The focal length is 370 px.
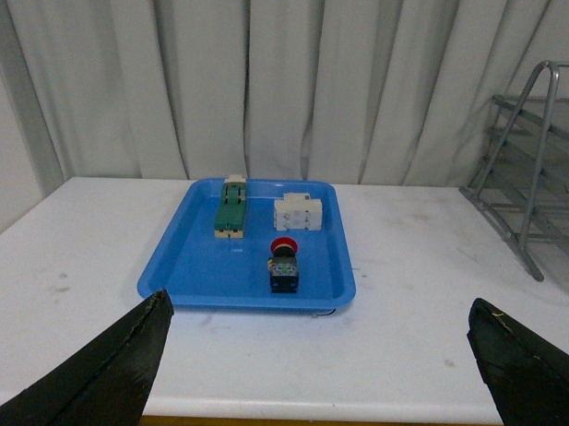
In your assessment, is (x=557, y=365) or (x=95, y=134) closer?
(x=557, y=365)

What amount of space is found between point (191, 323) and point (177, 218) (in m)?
0.19

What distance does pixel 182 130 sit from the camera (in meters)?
0.68

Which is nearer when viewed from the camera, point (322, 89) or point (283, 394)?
point (283, 394)

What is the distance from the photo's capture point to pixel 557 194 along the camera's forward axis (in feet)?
1.66

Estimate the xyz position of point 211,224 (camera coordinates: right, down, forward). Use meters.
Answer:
(-0.120, 0.019, 0.606)

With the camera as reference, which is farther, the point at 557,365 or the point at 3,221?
the point at 3,221

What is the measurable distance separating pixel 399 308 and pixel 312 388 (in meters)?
0.16

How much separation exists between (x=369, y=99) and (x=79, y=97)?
50.6 centimetres

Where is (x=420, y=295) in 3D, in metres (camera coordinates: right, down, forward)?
(0.176, 0.107, 0.477)

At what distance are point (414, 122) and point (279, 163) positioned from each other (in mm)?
256

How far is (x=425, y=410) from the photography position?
343 mm

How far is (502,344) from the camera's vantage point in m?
0.09

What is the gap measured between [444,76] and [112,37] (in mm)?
542

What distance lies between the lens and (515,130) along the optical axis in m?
0.63

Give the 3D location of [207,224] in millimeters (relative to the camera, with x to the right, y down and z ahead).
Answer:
(-128, 19, 606)

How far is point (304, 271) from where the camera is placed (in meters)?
0.51

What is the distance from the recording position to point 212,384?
0.36 m

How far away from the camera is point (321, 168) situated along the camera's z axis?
0.71 metres

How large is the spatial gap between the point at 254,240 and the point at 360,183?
280mm

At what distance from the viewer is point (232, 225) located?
1.840ft

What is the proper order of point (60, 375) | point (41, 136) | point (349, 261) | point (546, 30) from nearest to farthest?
point (60, 375)
point (349, 261)
point (546, 30)
point (41, 136)

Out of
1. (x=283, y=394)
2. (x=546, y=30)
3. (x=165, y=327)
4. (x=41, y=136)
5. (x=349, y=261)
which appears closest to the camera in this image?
(x=165, y=327)
